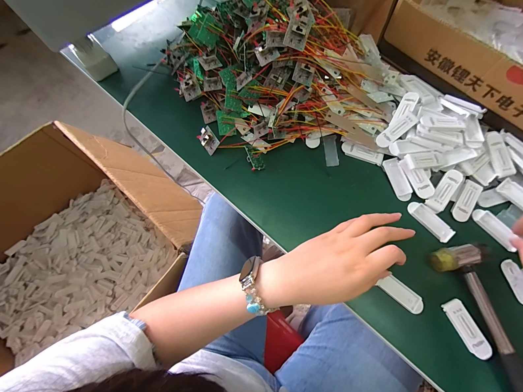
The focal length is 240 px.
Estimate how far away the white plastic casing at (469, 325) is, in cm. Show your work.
Endpoints: (448, 301), (487, 360)
True size ≈ 7.7 cm
Size in the image = sqrt((487 - 448)^2 + (360 - 301)^2) = 71 px
Distance from the camera = focal length * true size / size in the image = 240 * 7.7 / 71 = 26.0 cm
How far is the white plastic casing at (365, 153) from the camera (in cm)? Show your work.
Endpoints: (341, 146), (383, 160)
True size ≈ 6.1 cm
Size in the image = sqrt((383 - 341)^2 + (160 - 146)^2) = 44 px
Distance from the camera = focal length * true size / size in the image = 240 * 6.1 / 44 = 33.3 cm
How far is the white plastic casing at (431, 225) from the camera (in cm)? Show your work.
Endpoints: (410, 202), (450, 239)
True size ≈ 6.8 cm
Size in the image = sqrt((450 - 410)^2 + (239 - 202)^2) = 54 px
Distance from the camera = focal length * true size / size in the image = 240 * 6.8 / 54 = 30.2 cm
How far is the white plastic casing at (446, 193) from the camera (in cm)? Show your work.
Endpoints: (459, 171), (431, 209)
True size ≈ 6.0 cm
Size in the image = sqrt((459 - 431)^2 + (209 - 171)^2) = 47 px
Distance from the camera = focal length * true size / size in the image = 240 * 6.0 / 47 = 30.6 cm
